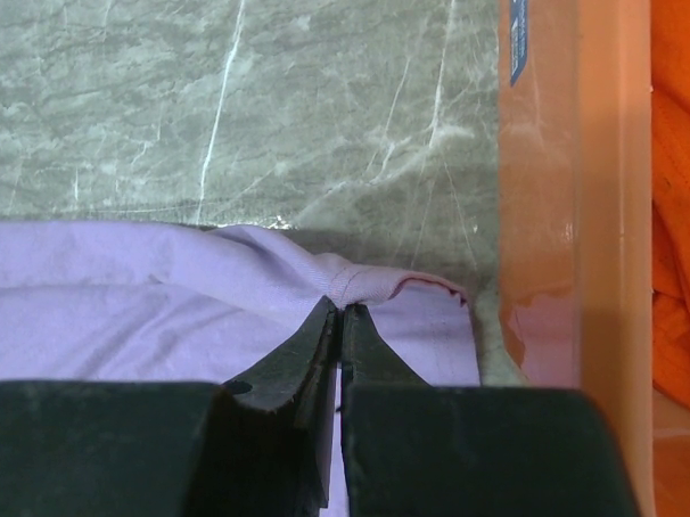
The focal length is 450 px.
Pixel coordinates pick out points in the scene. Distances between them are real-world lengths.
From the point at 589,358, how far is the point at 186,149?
230 millimetres

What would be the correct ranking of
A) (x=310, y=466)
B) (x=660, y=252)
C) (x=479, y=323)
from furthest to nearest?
(x=479, y=323) > (x=660, y=252) > (x=310, y=466)

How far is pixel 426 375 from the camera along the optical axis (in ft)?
0.772

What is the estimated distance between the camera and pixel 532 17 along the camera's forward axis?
136 millimetres

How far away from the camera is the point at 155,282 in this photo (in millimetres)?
247

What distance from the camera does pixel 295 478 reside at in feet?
0.204

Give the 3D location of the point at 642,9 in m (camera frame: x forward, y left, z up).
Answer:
(0.068, -0.047, 0.039)

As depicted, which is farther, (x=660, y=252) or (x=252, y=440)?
(x=660, y=252)

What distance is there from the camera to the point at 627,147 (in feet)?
0.226

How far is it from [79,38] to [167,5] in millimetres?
55

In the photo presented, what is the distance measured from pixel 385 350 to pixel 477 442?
67mm

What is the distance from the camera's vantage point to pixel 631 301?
71mm

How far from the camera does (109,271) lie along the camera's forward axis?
0.244 m

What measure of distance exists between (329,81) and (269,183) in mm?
64

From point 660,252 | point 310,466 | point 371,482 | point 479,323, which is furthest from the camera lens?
point 479,323

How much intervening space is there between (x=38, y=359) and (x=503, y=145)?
10.89 inches

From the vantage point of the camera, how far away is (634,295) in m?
0.071

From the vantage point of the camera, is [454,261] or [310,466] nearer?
[310,466]

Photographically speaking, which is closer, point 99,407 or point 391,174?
point 99,407

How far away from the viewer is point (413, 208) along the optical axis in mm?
237

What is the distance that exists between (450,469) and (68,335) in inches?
10.90

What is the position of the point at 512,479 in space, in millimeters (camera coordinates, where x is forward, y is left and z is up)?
(30, -11, -15)

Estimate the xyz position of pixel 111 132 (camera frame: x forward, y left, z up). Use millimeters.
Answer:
(254, 133, 71)
